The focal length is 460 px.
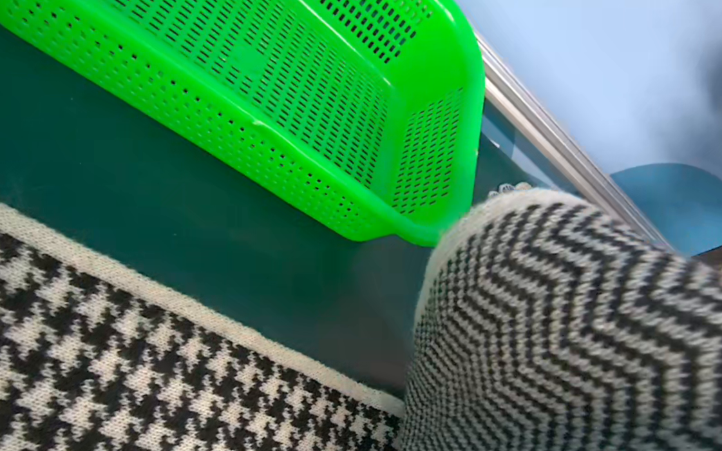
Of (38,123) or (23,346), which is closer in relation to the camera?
(23,346)

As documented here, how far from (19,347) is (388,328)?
0.25 metres

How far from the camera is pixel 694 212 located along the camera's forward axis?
667 mm

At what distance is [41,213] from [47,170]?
0.087 feet

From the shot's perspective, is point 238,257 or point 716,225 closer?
point 238,257

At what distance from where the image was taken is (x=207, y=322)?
32.4cm

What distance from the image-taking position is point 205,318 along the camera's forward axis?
1.063 feet

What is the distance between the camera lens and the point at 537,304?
0.18 metres

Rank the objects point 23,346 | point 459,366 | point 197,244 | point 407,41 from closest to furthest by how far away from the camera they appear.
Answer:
point 459,366
point 23,346
point 197,244
point 407,41

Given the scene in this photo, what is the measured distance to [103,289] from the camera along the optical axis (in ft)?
0.98

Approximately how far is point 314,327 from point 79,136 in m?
0.19

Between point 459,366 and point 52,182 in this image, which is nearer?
point 459,366

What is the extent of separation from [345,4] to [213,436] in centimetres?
37.0

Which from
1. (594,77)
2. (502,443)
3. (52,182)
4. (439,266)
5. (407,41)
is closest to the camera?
(502,443)

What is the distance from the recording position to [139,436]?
278 mm

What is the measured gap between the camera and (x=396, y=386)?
391mm

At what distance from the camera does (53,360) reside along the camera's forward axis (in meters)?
0.27

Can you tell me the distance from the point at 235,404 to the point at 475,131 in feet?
0.93

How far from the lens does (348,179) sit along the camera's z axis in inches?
12.40

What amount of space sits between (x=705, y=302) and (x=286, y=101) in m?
0.36

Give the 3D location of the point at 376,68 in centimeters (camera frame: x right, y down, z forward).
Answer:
(2.0, -14.5, 49.8)

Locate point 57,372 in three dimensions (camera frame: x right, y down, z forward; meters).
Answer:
(-0.166, 0.078, 0.270)

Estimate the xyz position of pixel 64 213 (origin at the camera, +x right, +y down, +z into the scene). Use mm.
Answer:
(-175, -4, 306)
